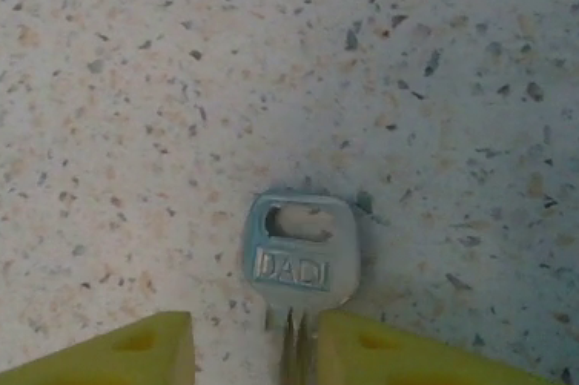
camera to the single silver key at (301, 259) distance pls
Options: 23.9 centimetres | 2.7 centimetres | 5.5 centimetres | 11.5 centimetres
11.5 centimetres

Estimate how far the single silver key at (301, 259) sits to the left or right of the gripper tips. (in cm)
right: 0.9 centimetres

